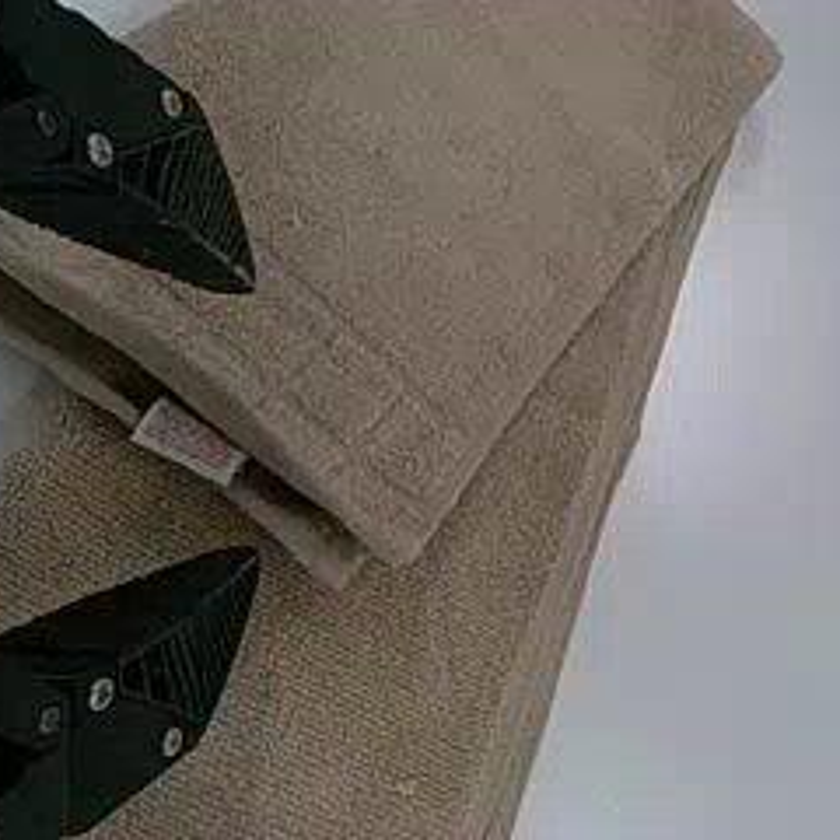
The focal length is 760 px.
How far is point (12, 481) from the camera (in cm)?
19.0
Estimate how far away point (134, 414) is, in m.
0.199
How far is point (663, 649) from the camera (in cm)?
28.0
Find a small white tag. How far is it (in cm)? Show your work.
Pixel: (190, 439)
Edge pixels: (144, 415), (232, 477)
Size in the image = sqrt((232 - 144)^2 + (477 - 415)^2) = 108 px
True size ≈ 2.8 cm
Depth = focal length * true size / size in the image = 760 * 2.8 / 108 = 19.7 cm
